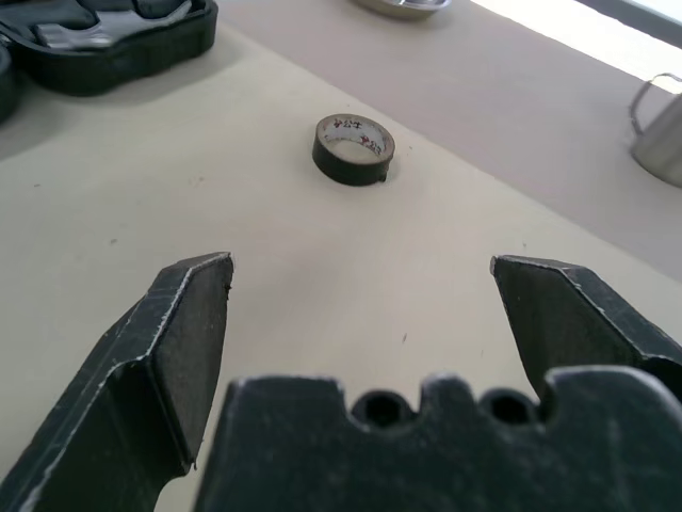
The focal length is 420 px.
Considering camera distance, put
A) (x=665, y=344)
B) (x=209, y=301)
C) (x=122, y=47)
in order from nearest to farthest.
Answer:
(x=665, y=344) → (x=209, y=301) → (x=122, y=47)

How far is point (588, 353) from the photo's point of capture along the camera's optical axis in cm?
6.8

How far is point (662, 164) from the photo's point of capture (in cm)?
38.0

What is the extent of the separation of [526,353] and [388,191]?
0.213 m

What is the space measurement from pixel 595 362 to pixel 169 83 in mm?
327

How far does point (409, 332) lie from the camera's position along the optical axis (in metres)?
0.217

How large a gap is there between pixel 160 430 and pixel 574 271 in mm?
76

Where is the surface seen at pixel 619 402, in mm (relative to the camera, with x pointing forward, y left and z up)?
(50, -34, -18)

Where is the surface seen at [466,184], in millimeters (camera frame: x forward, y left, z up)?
(327, -100, 54)

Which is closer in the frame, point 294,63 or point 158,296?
point 158,296

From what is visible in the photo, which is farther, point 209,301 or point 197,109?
point 197,109

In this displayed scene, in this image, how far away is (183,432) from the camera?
6.6 cm

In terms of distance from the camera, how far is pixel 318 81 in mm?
370

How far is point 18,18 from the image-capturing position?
0.248 metres

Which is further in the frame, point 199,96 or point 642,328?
point 199,96

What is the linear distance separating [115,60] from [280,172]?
0.125 metres

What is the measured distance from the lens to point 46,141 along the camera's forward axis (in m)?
0.239

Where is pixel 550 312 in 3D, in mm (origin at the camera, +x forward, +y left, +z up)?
(79, -40, -11)

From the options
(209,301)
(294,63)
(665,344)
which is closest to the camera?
(665,344)

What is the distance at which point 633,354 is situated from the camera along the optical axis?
0.060 metres

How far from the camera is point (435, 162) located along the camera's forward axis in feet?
1.096

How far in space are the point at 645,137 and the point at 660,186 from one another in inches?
1.94

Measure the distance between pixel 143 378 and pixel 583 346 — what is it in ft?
0.227
